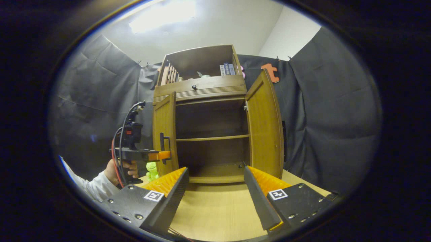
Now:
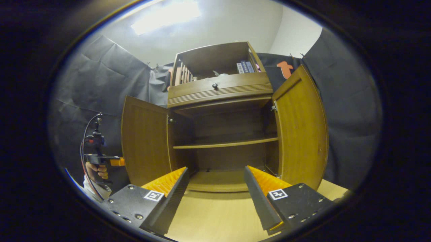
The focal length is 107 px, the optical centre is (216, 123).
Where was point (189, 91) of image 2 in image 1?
[172, 91]
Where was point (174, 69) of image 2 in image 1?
[162, 69]
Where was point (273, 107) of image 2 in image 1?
[245, 107]
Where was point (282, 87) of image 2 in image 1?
[251, 89]
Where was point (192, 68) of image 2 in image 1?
[178, 68]
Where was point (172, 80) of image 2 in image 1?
[159, 80]
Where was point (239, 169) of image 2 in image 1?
[219, 164]
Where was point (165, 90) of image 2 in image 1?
[153, 88]
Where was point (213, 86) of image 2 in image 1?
[193, 87]
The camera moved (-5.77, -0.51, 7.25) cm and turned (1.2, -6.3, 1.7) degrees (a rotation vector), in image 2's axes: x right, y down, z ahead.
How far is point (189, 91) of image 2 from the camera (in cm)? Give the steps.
In image 1: (172, 91)
Lens distortion: too large to triangulate
Estimated depth ~ 50.9 cm
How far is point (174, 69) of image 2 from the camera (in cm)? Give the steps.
In image 1: (162, 69)
Lens distortion: too large to triangulate
Estimated depth ~ 59.5 cm
